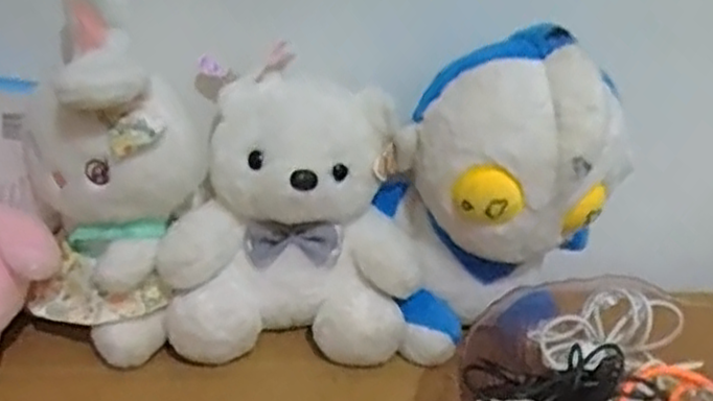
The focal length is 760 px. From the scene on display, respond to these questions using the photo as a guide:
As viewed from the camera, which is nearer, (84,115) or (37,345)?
(84,115)

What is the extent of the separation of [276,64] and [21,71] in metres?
0.201

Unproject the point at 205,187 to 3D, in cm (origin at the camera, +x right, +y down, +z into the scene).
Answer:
(-11.9, -1.0, 60.2)

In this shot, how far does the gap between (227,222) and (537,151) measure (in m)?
0.225

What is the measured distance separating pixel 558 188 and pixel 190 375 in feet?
0.944

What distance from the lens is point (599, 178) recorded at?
507mm

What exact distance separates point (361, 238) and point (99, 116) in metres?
0.203

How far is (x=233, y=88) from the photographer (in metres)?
0.551

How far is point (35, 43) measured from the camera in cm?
53.0

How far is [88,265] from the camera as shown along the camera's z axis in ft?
1.748

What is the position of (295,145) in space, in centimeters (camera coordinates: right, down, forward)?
(-4.0, -3.6, 50.4)

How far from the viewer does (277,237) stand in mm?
535

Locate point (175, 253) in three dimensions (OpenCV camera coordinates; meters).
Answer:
(-0.119, 0.035, 0.503)

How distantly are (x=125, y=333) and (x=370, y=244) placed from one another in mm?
184

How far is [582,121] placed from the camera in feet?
1.573

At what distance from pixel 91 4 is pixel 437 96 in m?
0.234

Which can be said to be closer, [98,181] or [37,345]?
[98,181]

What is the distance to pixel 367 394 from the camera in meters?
0.554

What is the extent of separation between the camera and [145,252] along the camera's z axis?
0.514m

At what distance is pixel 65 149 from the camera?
0.484 m
